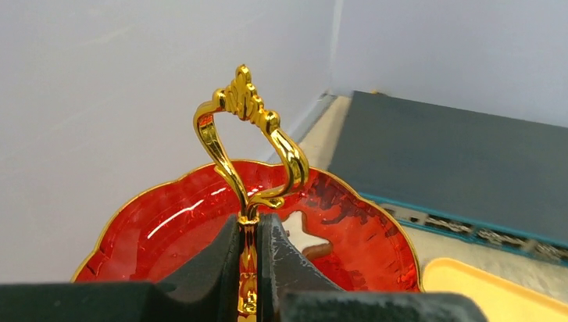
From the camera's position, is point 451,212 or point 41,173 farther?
point 451,212

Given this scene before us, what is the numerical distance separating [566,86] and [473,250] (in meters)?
0.370

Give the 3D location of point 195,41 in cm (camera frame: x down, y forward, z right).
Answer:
(-12.8, 35.9, -9.5)

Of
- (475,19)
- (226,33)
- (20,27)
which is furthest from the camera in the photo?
(475,19)

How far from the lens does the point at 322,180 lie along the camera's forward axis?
202mm

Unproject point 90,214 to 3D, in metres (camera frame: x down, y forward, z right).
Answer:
(0.049, 0.297, -0.176)

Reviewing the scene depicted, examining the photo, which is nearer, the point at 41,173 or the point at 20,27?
the point at 20,27

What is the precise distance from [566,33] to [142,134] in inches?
26.21

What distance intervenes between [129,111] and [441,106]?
0.569 meters

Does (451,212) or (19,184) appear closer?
(19,184)

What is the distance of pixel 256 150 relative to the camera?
1.820ft

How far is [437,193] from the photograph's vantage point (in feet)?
1.564

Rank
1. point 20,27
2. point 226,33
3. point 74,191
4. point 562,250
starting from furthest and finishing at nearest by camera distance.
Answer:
point 562,250 > point 226,33 > point 74,191 > point 20,27

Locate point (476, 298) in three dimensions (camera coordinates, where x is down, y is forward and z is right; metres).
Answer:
(0.164, 0.402, 0.229)

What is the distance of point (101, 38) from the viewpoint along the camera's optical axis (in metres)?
0.261

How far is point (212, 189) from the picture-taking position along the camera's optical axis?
0.199 metres

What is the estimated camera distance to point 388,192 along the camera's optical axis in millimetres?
474

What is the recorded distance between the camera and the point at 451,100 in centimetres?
69.7

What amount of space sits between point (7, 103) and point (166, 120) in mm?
151

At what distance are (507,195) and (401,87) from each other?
0.333 m

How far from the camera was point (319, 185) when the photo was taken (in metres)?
0.202

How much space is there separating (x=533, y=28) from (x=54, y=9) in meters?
0.682

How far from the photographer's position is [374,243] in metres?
0.176
